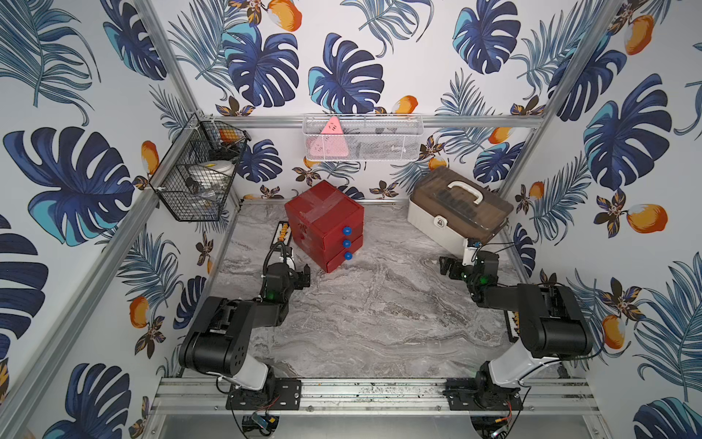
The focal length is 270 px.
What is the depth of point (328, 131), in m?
0.907
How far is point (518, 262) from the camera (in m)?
1.101
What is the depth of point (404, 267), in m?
1.022
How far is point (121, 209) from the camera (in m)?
0.648
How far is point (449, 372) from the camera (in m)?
0.804
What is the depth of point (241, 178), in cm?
117.6
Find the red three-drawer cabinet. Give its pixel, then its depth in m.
(327, 225), 0.870 m
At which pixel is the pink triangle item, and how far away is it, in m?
(328, 144), 0.895 m
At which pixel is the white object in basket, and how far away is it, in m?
(215, 174), 0.815 m
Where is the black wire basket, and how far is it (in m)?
(194, 180), 0.835 m
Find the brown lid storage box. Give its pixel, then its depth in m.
(442, 203), 0.952 m
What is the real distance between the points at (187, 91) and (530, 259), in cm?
133.9
